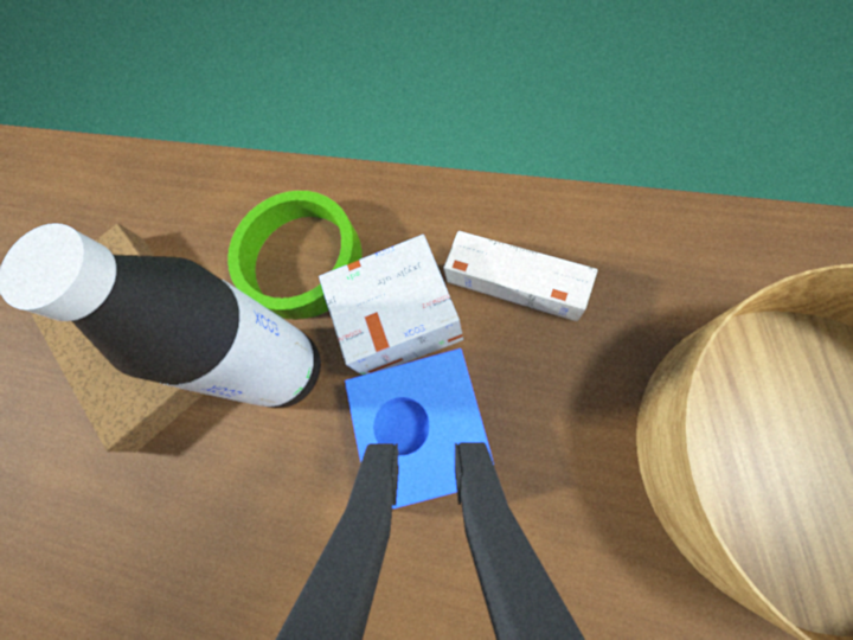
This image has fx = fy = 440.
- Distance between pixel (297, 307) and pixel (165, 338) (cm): 12.4
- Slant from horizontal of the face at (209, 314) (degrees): 67
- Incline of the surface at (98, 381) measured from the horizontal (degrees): 0
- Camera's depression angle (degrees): 71
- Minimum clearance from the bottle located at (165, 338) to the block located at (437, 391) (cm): 2.8
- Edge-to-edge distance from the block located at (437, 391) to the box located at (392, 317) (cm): 0.4
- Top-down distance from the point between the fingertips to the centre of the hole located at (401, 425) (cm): 3.6
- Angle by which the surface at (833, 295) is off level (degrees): 90
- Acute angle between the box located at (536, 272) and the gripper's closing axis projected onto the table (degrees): 22
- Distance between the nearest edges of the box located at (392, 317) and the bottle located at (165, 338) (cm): 2.7
